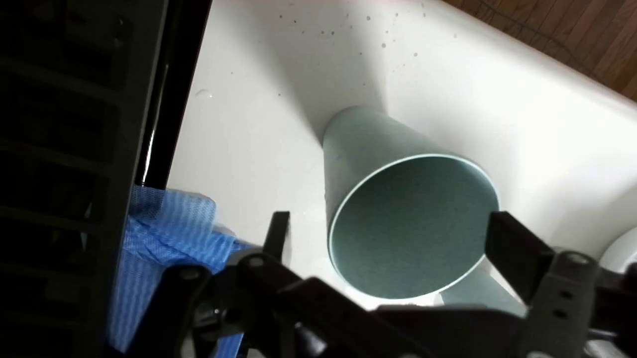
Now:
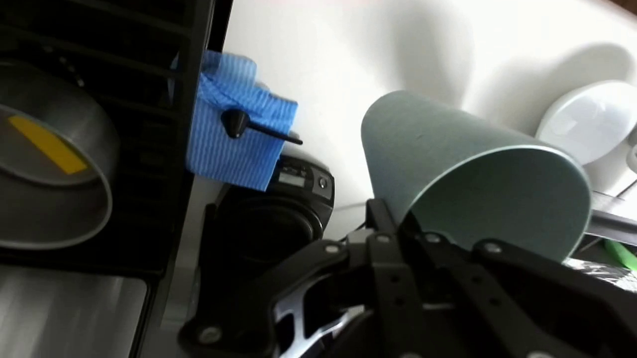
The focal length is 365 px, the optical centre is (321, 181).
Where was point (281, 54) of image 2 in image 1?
[252, 189]
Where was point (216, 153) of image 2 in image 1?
hidden
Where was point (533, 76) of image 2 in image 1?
[588, 210]
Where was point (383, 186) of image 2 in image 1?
moved
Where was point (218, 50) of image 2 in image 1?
[159, 188]
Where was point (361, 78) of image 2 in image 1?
hidden
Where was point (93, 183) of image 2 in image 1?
out of view
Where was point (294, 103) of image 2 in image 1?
hidden
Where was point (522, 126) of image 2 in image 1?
hidden
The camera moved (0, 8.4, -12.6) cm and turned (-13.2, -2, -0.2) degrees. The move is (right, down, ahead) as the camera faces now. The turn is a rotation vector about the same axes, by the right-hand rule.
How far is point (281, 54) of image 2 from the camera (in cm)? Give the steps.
Same point in image 1: (252, 189)
Lens distortion: small
With the camera's turn undone = (252, 189) rotated by (13.2, 2, 0.2) degrees = (264, 104)
Shift in y = 104 - 54 = 50 px
Pixels from centre = 104 - 181 = -77 px
Depth = (focal length · move down - pixels from centre · move ahead) / shift = (365 · 8.4 - (-77) · (-12.6)) / 50 = (3066 - 970.2) / 50 = 2095.8 / 50 = 41.9 cm
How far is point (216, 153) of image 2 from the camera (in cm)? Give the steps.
Same point in image 1: hidden, so can't triangulate
Depth by eye ≈ 47.3 cm
